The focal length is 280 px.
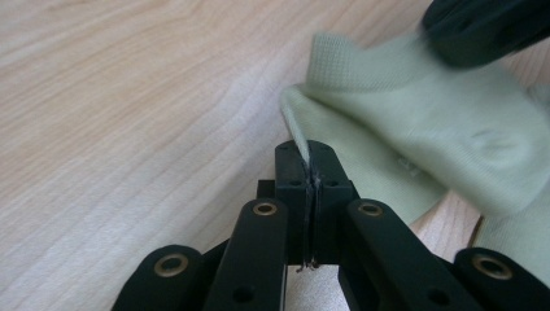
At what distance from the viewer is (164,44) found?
0.469 feet

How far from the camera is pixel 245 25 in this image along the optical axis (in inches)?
6.06

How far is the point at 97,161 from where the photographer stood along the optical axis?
4.59 inches

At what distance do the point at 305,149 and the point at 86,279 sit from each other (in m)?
0.091

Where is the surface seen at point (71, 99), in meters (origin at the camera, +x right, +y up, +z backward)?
(-0.092, 0.026, -0.126)

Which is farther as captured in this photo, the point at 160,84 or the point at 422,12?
the point at 422,12

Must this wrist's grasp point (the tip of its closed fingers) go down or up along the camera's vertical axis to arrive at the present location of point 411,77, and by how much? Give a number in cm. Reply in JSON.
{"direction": "up", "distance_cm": 4.1}

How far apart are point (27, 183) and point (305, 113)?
0.113 metres

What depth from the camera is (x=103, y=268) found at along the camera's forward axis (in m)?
0.102

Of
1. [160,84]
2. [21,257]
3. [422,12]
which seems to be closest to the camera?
[21,257]

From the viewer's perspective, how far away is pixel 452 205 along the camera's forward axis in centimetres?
12.6

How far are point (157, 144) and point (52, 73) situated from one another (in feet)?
0.206

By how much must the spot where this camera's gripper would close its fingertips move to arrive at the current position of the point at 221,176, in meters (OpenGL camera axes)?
(-0.032, -0.002, -0.006)

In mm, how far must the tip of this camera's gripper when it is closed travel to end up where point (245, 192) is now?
24

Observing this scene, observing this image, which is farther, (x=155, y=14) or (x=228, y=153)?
(x=155, y=14)

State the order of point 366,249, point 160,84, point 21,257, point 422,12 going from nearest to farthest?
point 366,249
point 21,257
point 160,84
point 422,12

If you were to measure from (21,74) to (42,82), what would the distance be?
0.034 ft

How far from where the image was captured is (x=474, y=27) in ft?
0.248

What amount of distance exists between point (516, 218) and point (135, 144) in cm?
16.0

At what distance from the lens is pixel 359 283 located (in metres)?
0.068

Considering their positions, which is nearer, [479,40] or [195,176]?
[479,40]

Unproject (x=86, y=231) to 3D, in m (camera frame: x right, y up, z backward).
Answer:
(-0.072, -0.029, -0.106)

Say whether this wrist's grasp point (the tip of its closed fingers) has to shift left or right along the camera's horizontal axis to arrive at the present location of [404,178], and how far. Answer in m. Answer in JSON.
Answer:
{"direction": "right", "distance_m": 0.040}

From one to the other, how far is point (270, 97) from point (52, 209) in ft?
0.332

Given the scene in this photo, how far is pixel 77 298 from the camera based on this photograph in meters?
0.097

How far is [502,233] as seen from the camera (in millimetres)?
107

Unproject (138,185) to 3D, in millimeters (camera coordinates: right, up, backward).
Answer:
(-56, -12, -115)
